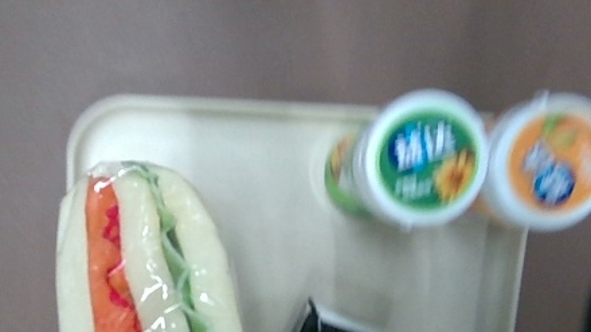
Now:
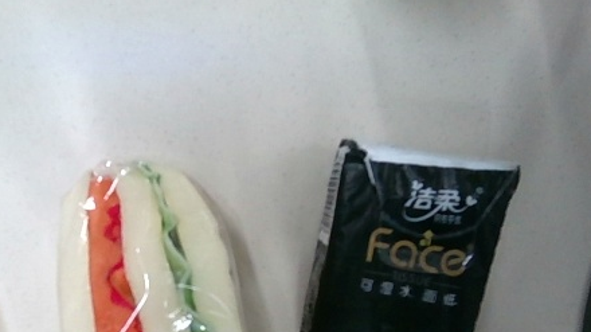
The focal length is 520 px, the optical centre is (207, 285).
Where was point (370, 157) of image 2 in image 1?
[320, 319]
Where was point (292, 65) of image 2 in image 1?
[293, 250]
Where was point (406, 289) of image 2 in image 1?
out of view
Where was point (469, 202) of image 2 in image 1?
out of view
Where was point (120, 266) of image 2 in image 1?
moved
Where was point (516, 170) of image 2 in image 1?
out of view
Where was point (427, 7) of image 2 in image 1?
[372, 239]
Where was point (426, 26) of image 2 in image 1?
[369, 249]
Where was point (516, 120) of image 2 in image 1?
[405, 310]
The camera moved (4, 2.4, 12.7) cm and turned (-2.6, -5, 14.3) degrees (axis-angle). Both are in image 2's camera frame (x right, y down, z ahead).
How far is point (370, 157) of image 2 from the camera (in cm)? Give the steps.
In image 1: (320, 319)
Lens distortion: small
Without the rotation = (320, 319) rotated by (2.6, 5, -14.3) degrees = (370, 261)
Disparity in y = 261 − 157 = 104 px
Pixels from centre = 261 − 285 = -24 px
Depth = (focal length × move down − pixels from centre × move ahead) / disparity = (520 × 2.4 − (-24) × 12.7) / 104 = (1248 − (-304.8)) / 104 = 1552.8 / 104 = 14.9 cm
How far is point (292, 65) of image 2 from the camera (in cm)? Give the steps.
In image 1: (293, 250)
Lens distortion: small
Without the rotation = (293, 250) rotated by (2.6, 5, -14.3) degrees = (326, 199)
Disparity in y = 199 − 65 = 134 px
Pixels from centre = 199 − 285 = -86 px
Depth = (focal length × move down − pixels from centre × move ahead) / disparity = (520 × 2.4 − (-86) × 12.7) / 134 = (1248 − (-1092.2)) / 134 = 2340.2 / 134 = 17.5 cm
